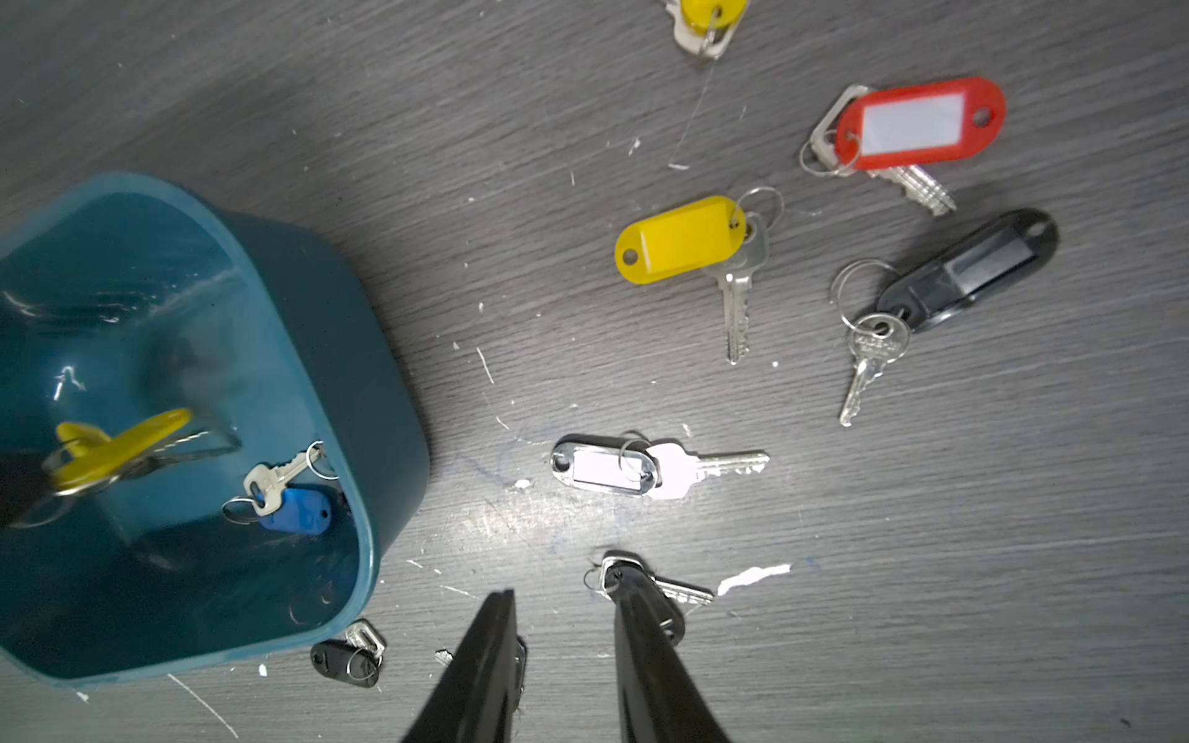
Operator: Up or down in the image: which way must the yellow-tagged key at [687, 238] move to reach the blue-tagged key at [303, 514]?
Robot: down
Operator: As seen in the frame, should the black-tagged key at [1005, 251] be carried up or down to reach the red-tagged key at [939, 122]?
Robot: up
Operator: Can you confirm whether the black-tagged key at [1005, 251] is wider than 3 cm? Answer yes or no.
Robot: no
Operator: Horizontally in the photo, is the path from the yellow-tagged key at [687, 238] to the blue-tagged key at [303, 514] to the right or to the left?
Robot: left
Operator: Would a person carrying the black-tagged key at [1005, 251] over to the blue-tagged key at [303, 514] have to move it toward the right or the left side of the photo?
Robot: left
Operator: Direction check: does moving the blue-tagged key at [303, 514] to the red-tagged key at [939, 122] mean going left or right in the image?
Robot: right
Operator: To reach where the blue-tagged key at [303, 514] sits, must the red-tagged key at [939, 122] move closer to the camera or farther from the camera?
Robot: farther
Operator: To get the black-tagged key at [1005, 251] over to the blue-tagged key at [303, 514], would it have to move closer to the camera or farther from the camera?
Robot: farther
